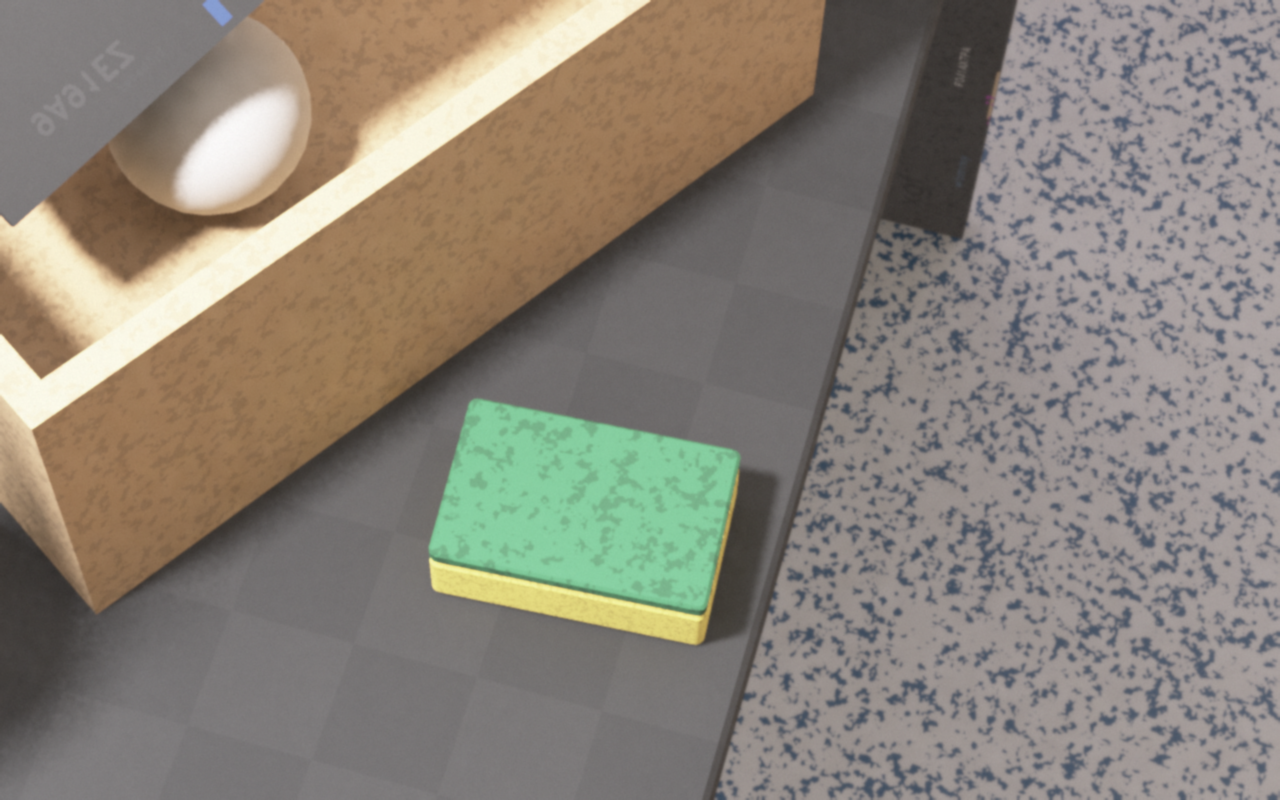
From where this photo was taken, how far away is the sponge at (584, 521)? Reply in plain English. About 85.9cm.
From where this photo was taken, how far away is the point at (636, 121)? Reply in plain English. About 89.0cm.
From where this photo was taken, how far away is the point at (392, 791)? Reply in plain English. About 84.5cm.
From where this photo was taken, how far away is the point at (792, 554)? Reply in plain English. About 188.8cm.
